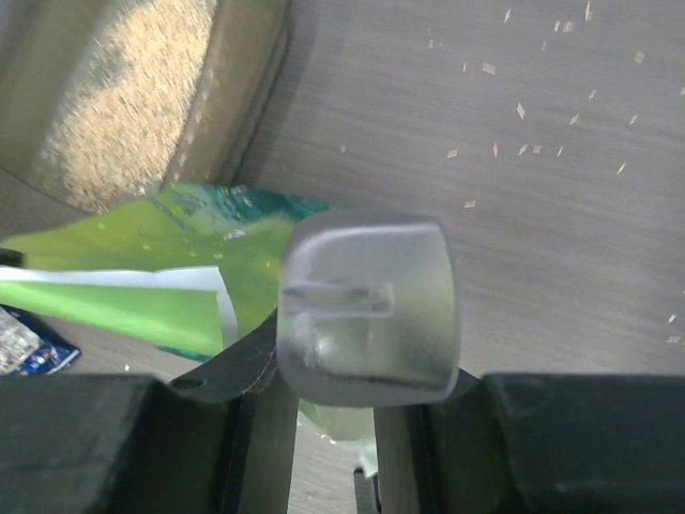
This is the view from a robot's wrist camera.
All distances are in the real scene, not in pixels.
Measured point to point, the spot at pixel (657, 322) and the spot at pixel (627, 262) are 6cm apart.
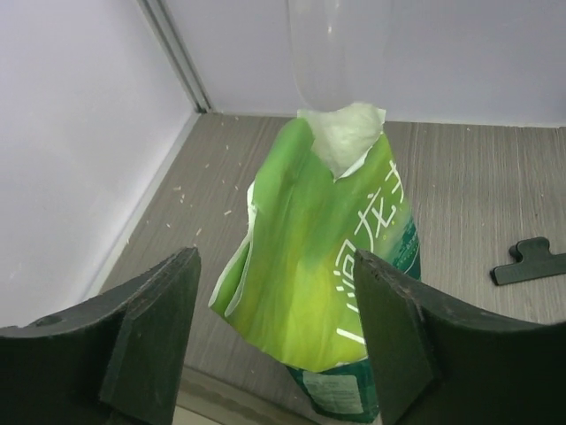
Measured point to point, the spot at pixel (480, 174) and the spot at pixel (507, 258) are 13cm apart.
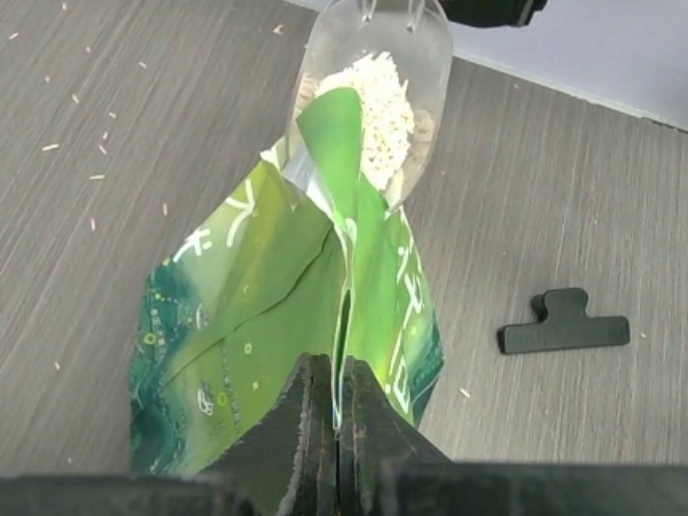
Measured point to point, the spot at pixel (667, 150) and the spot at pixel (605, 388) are 24cm apart.
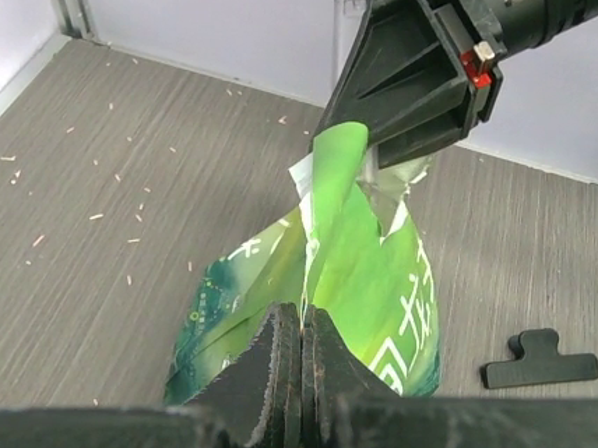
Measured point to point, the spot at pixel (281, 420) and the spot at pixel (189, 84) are 58cm apart.
